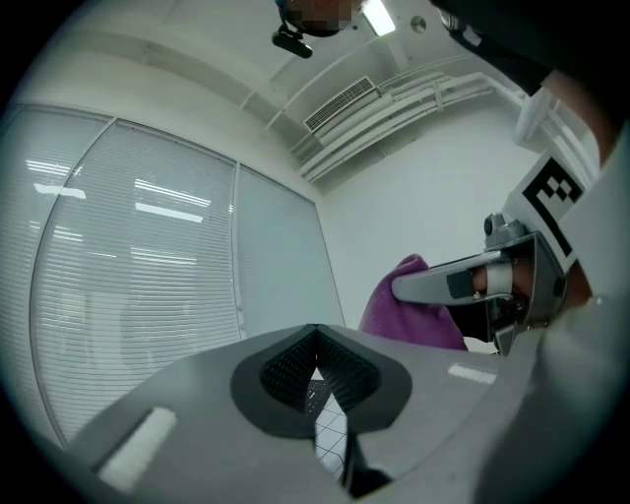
What distance separates point column 230, row 243 from the camera?
Roughly 85.3 centimetres from the viewpoint.
I'm trying to tell which is farther from the camera, point column 237, row 295 or point column 244, row 350.
Point column 237, row 295 is the more distant one.
Camera-to-point column 297, row 115 range?
The depth is 150.8 centimetres.
